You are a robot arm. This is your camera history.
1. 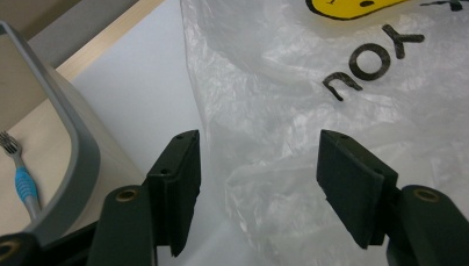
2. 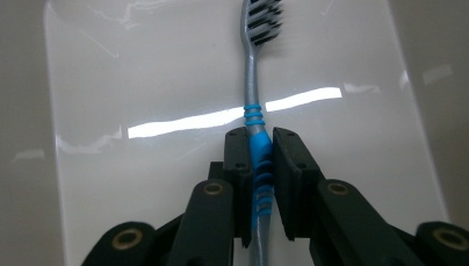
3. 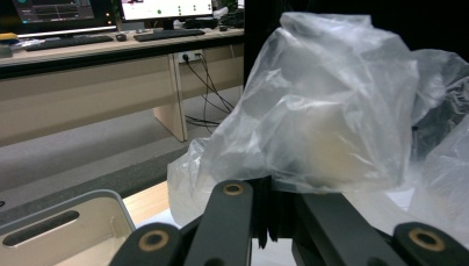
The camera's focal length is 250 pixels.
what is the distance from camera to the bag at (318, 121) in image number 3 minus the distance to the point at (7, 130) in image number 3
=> -47.9 in
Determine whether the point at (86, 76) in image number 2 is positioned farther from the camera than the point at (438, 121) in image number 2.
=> yep
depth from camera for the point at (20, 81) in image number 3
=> 48.5 in
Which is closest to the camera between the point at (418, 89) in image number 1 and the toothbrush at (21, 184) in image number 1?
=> the point at (418, 89) in image number 1
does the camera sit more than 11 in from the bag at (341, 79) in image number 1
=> nope
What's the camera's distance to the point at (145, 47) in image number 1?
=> 12.1 in
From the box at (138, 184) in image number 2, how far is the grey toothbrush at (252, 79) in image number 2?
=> 2.8 in
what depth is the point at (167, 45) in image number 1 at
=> 11.6 in
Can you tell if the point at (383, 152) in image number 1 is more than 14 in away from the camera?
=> nope
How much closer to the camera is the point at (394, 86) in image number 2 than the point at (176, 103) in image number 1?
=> 5.1 in
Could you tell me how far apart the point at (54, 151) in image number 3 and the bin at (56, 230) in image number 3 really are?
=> 72.9 in
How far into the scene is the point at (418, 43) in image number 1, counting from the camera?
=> 7.6 in
